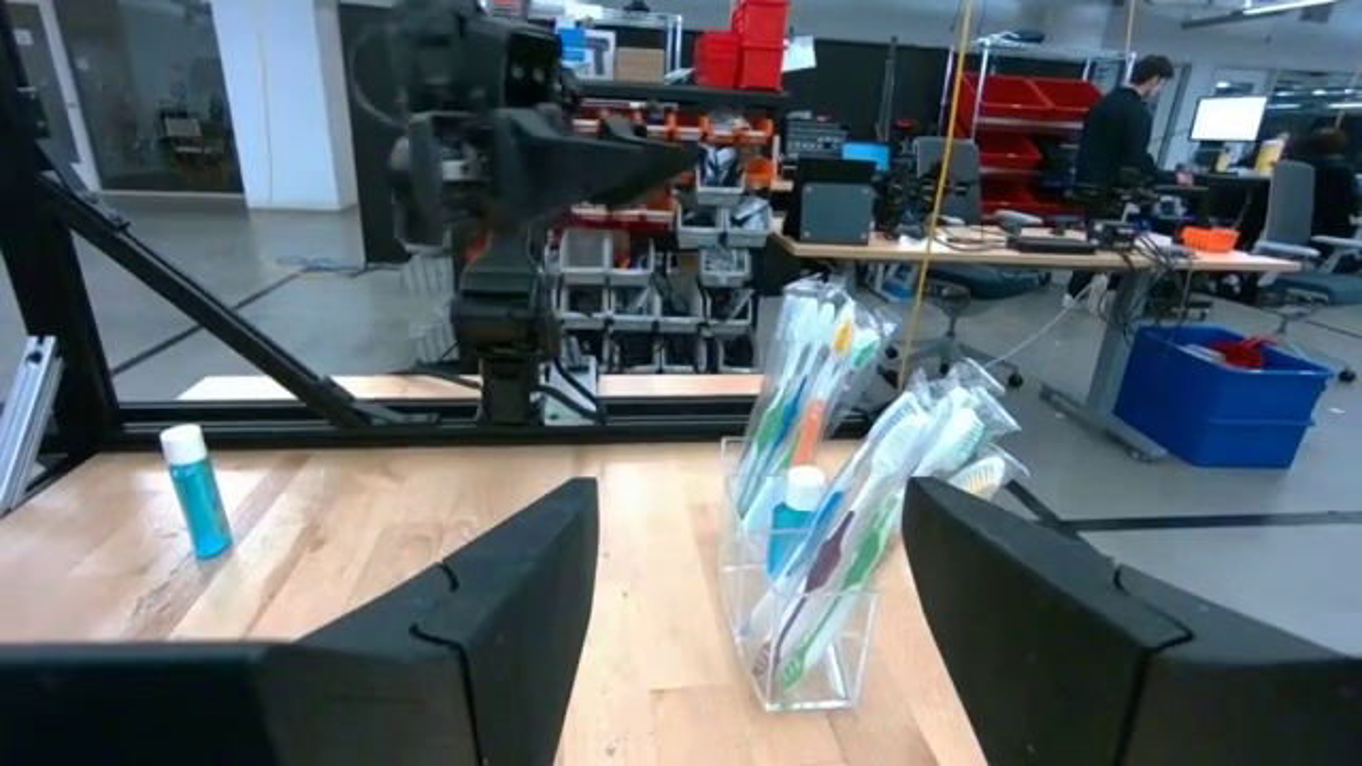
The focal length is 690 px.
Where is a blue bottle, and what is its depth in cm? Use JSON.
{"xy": [181, 439], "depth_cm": 44.8}
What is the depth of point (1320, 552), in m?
2.05
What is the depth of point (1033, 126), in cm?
445.7
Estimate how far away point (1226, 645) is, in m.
0.06
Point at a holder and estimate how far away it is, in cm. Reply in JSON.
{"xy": [816, 684], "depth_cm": 38.1}
